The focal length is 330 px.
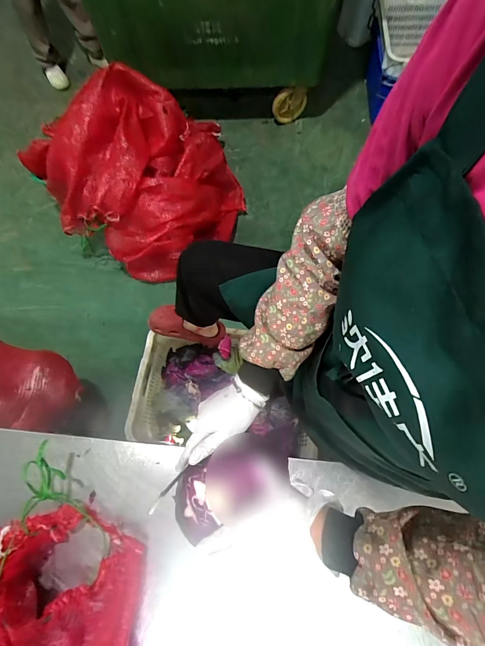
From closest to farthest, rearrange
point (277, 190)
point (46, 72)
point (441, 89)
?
point (441, 89) → point (277, 190) → point (46, 72)

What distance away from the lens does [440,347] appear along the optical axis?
22.4 cm

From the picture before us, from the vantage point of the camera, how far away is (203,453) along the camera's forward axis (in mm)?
447

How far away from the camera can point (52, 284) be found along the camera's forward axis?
64.18 inches

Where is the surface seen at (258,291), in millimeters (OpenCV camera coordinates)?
(32, -60, 640)

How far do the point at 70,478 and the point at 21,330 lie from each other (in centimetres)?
123.1

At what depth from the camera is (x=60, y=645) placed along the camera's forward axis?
1.485 feet

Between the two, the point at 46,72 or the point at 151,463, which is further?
the point at 46,72

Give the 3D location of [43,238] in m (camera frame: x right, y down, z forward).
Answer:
(-1.099, -0.469, 1.826)

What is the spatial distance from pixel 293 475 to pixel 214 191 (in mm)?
1377

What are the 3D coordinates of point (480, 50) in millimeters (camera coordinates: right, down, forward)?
(129, -148, 179)

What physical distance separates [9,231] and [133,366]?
1104mm

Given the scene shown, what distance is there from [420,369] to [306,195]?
1.676 m

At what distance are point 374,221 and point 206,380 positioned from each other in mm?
1015

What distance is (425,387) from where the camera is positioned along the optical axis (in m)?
0.240

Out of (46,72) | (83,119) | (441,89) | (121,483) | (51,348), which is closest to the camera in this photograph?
(441,89)

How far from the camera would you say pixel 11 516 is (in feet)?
1.894

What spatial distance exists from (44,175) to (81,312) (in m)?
0.621

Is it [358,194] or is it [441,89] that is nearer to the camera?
[441,89]

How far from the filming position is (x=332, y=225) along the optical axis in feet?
1.208

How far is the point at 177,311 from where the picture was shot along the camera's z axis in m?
0.971

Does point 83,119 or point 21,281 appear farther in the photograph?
point 21,281

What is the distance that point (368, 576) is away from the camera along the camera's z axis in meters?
0.320
